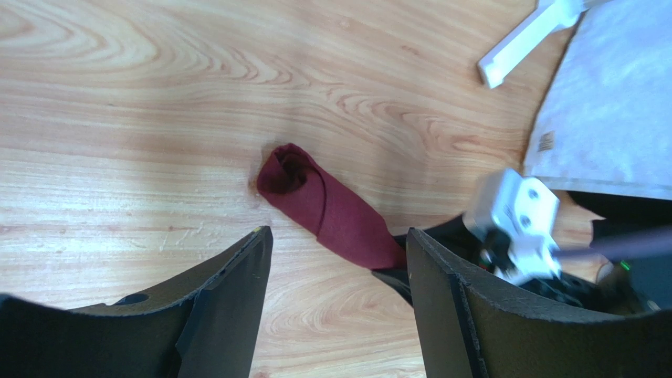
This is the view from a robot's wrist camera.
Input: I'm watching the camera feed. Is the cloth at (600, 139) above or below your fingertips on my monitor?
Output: Above.
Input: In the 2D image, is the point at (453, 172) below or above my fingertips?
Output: Above.
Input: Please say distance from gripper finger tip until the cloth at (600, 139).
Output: 0.391m.
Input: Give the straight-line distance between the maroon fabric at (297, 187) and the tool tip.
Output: 0.133m.
